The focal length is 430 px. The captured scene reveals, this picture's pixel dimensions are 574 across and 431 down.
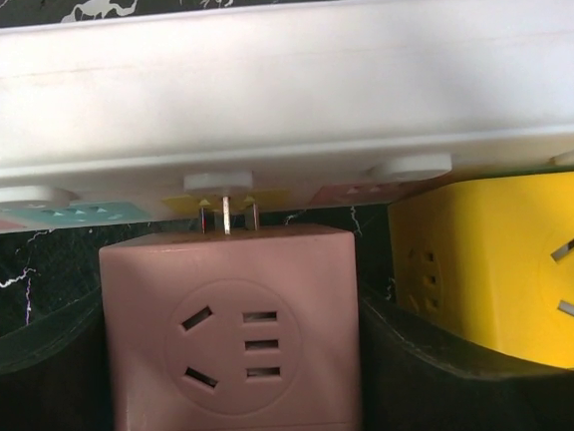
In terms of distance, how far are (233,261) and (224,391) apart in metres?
0.028

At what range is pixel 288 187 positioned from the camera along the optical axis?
110 mm

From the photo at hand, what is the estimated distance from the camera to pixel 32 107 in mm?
74

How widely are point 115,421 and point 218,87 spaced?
0.075 m

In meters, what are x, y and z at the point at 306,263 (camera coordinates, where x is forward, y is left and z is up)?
(0.095, -0.004, -0.011)

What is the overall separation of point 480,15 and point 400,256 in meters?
0.105

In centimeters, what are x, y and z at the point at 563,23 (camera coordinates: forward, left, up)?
(8.5, -5.0, 3.5)

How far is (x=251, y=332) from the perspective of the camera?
94 millimetres

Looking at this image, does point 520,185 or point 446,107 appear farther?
point 520,185

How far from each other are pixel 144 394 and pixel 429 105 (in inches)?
3.24

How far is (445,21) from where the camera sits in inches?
3.22

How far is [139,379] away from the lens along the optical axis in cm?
9.2

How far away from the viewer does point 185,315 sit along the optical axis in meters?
0.093

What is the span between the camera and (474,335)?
109 millimetres

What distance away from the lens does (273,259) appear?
9.4 cm

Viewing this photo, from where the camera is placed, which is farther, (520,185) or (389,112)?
(520,185)

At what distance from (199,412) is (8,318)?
20.8cm

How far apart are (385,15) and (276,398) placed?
0.080 metres

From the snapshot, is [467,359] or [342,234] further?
[342,234]

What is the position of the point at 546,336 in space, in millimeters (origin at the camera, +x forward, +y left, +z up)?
(104, -59, -28)

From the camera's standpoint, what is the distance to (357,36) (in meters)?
0.080
